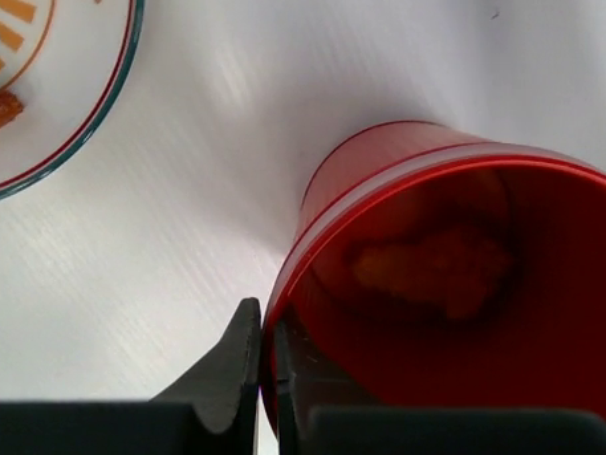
[request] how far is the plate at [65, 72] from the spot at pixel [584, 24] in real life
1) 25.4 centimeters
2) 15.1 centimeters
[reply] 1
[request] depth of the spot at pixel [409, 116]
1) 51.8 centimeters
2) 7.1 centimeters
3) 26.7 centimeters
4) 13.8 centimeters
[reply] 3
[request] the plate at [65, 72] or the desk at [118, 297] nearer to camera
1) the plate
2) the desk
[reply] 1
[request] I'd like the distance from the camera to the spot at pixel [137, 316].
1) 26.7 centimeters
2) 50.4 centimeters
[reply] 1
[request] If I drew a straight line from the spot at pixel [409, 116] to the desk at [118, 297], how long would it be?
1) 17.5 centimeters
2) 9.1 centimeters
3) 33.7 centimeters
[reply] 1
